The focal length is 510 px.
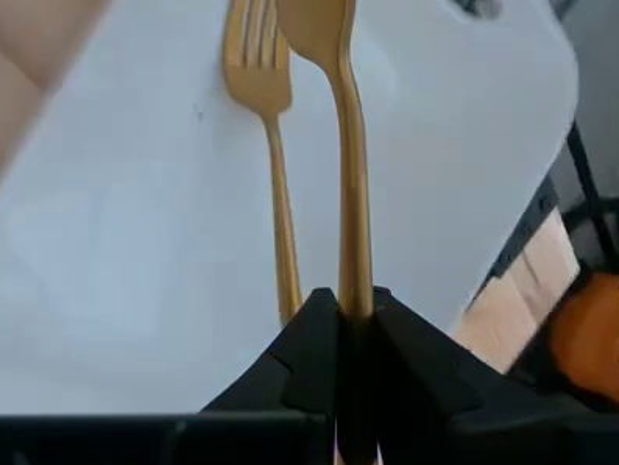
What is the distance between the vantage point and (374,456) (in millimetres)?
87

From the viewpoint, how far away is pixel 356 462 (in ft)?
0.28

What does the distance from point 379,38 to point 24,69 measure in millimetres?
136

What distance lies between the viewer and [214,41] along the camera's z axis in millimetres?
179

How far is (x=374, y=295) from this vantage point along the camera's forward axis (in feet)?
0.33

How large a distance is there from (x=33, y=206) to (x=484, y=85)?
20.6 centimetres

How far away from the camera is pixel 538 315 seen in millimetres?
364

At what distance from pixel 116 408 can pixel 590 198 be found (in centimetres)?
216.3

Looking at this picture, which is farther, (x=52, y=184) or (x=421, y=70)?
(x=421, y=70)

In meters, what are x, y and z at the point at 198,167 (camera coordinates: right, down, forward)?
(-0.042, -0.024, 0.191)

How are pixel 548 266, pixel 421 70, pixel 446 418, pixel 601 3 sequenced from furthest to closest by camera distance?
pixel 601 3 → pixel 548 266 → pixel 421 70 → pixel 446 418

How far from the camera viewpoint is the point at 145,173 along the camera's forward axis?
0.18 metres

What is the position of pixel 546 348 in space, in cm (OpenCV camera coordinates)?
(94.4, 46.2, 201.9)

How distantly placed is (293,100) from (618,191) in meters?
2.30

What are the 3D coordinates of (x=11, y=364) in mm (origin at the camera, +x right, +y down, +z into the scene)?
(-103, 46, 175)

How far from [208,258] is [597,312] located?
211.8 cm

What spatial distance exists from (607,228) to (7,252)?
2.39m

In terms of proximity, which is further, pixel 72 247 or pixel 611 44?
pixel 611 44

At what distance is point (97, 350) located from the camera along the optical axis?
0.19m

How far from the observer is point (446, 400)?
63 mm

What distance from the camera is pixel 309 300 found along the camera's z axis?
9.9 centimetres

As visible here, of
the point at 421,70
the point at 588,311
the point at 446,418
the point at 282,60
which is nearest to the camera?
the point at 446,418

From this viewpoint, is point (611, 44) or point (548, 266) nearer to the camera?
point (548, 266)
